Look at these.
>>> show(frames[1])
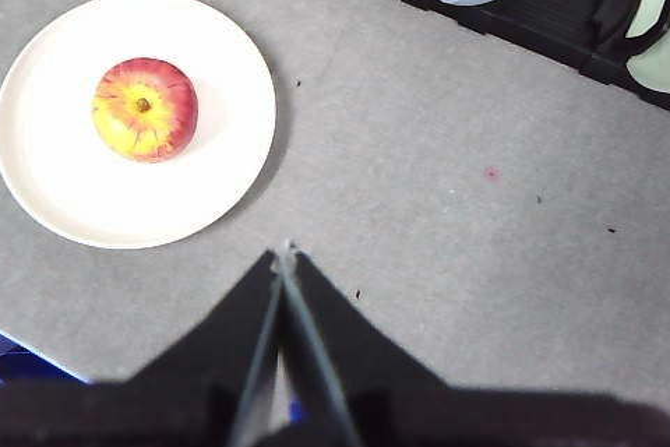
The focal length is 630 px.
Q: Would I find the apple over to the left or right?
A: Left
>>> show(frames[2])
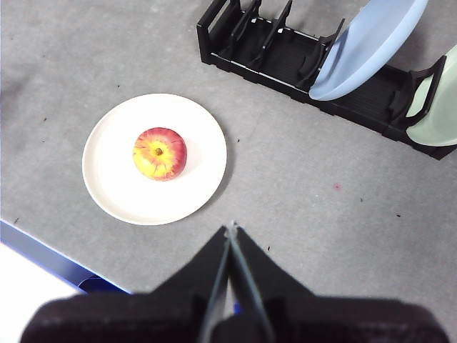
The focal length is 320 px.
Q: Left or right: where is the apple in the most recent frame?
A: Left
